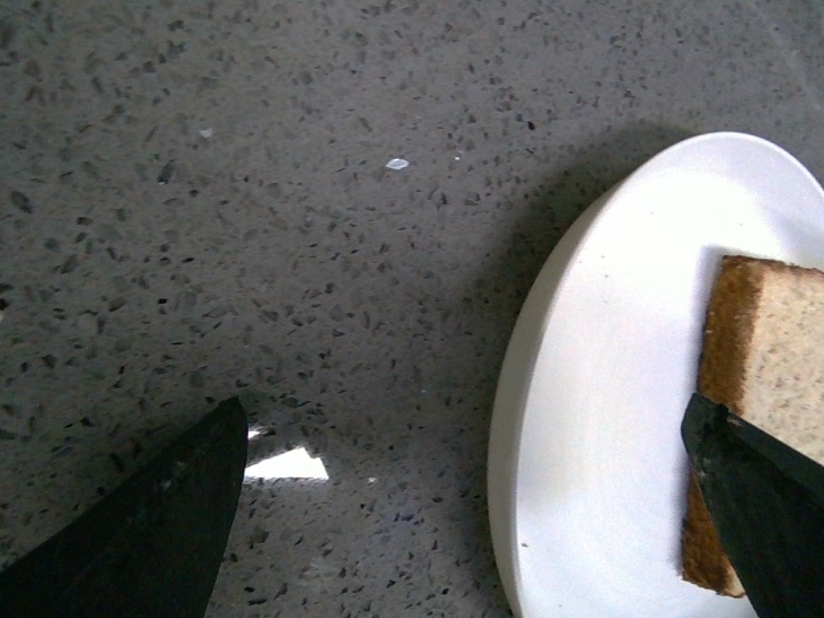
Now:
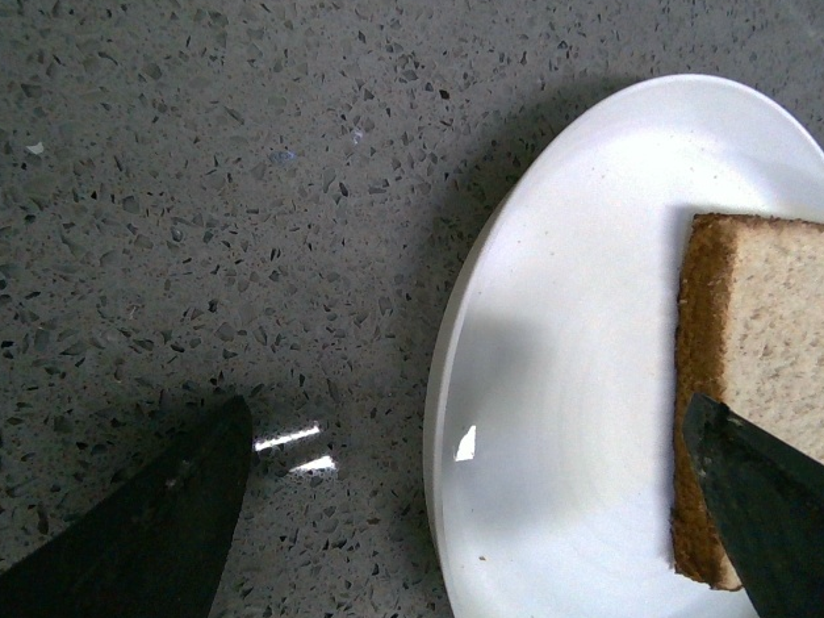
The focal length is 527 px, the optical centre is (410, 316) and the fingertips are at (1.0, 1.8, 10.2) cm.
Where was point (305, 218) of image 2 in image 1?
[411, 220]
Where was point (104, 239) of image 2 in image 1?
[250, 218]
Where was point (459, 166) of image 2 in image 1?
[537, 190]
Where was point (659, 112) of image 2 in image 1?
[706, 162]
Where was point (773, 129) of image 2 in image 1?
[796, 187]
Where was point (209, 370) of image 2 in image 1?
[320, 345]
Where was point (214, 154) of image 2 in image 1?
[345, 155]
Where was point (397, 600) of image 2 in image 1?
[449, 575]
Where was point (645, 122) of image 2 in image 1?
[695, 170]
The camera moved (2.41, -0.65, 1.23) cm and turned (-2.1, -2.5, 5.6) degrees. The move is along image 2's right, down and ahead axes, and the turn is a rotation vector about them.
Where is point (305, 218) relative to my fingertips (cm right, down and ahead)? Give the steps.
Match in image 1: (411, 220)
Lens distortion: small
Without the rotation = (411, 220) rotated by (2.1, 2.5, -5.6) degrees = (424, 199)
Parallax in x = 424 - 305 = 119 px
Pixels from centre = 424 - 410 = 14 px
Depth = (focal length × move right - pixels from centre × move ahead) / parallax = (527 × 2.41 - 14 × 1.23) / 119 = (1270.07 - 17.22) / 119 = 1252.85 / 119 = 10.5 cm
Right of the camera = (x - centre x) × depth / focal length = (305 - 410) × 10.5 / 527 = -2.1 cm
Down from the camera = (y - centre y) × depth / focal length = (218 - 316) × 10.5 / 527 = -2.0 cm
From the fingertips = (right, down, depth) - fingertips = (-2.1, -2.0, 10.5) - (1.0, 1.8, 10.2) = (-3.1, -3.8, 0.3) cm
Between the fingers? no
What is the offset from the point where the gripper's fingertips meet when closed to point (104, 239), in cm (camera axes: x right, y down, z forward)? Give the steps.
Match in image 1: (250, 218)
Lens distortion: small
Without the rotation = (250, 218) rotated by (2.1, 2.5, -5.6) degrees = (264, 214)
Parallax in x = 264 - 104 = 160 px
Pixels from centre = 264 - 410 = -146 px
Depth = (focal length × move right - pixels from centre × move ahead) / parallax = (527 × 2.41 - (-146) × 1.23) / 160 = (1270.07 - (-179.58)) / 160 = 1449.65 / 160 = 9.1 cm
Right of the camera = (x - centre x) × depth / focal length = (104 - 410) × 9.1 / 527 = -5.3 cm
Down from the camera = (y - centre y) × depth / focal length = (239 - 316) × 9.1 / 527 = -1.3 cm
From the fingertips = (right, down, depth) - fingertips = (-5.3, -1.3, 9.1) - (1.0, 1.8, 10.2) = (-6.3, -3.1, -1.1) cm
Between the fingers? no
